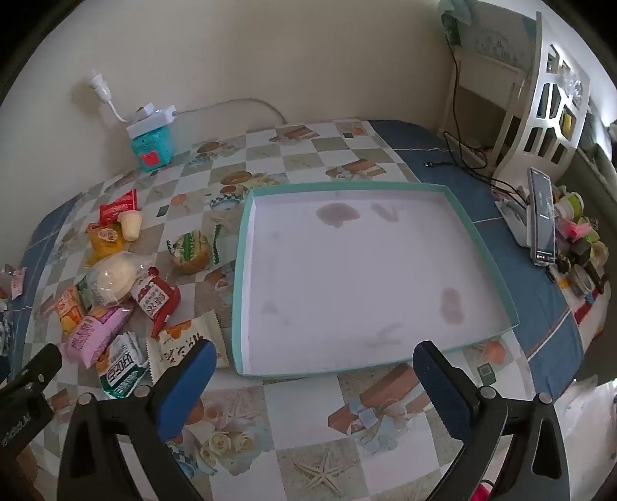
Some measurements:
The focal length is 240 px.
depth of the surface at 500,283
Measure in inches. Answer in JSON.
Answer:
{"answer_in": 8.5}
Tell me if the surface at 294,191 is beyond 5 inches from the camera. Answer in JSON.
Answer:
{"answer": true}
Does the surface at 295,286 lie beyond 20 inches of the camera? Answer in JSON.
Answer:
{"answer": false}
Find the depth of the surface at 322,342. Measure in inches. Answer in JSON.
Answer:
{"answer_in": 8.2}
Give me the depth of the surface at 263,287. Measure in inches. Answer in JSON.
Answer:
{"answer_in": 9.5}
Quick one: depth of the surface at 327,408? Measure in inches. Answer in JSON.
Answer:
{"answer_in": 6.9}
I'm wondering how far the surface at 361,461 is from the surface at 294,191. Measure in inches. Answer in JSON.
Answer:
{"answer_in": 12.1}
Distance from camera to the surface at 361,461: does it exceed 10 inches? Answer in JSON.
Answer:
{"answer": false}
